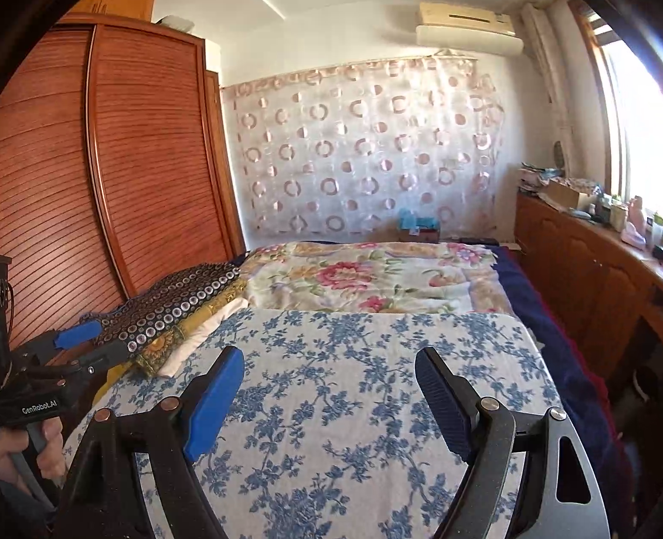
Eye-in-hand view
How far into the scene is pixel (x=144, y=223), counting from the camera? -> about 83.2 cm
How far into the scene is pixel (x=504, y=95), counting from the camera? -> about 138.0 cm
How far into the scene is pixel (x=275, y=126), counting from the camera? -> about 193.9 cm
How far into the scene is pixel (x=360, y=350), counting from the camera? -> about 37.2 cm
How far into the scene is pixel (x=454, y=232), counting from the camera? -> about 193.7 cm
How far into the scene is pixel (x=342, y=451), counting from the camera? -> about 22.8 cm
